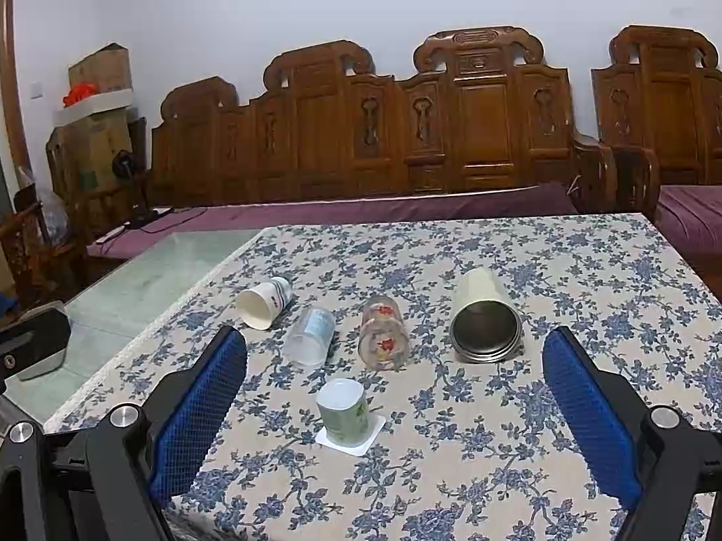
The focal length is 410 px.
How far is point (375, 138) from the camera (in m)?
1.67
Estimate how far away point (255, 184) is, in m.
1.84
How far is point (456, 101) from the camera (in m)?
1.57
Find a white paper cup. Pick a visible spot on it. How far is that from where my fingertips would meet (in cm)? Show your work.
Where the fingertips would meet: pixel (397, 335), depth ≈ 12.9 cm
White paper cup: pixel (258, 304), depth ≈ 61.4 cm
Forward = object depth - fingertip depth = 61.4 - 12.9 = 48.5 cm
Right of the fingertips ≈ -21.6 cm
Down from the fingertips ≈ 9.2 cm
Total distance = sqrt(forward^2 + right^2 + down^2) = sqrt(48.5^2 + (-21.6)^2 + 9.2^2) = 53.9 cm
